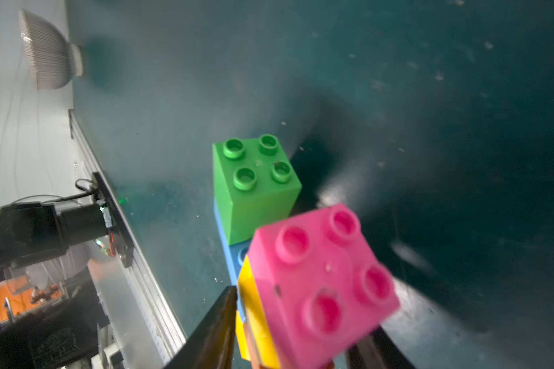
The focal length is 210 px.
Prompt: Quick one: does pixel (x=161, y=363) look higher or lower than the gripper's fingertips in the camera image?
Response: lower

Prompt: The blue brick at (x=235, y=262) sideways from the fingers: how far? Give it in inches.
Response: left: 0.9 inches

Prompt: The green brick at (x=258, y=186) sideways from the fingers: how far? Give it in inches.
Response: left: 0.4 inches

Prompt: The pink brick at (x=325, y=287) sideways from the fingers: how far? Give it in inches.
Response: right: 0.5 inches

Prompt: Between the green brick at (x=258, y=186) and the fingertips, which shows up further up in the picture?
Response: the green brick at (x=258, y=186)

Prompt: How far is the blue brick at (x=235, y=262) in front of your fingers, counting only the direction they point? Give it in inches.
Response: 0.5 inches

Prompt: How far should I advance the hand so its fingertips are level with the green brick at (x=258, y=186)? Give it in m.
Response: 0.015 metres

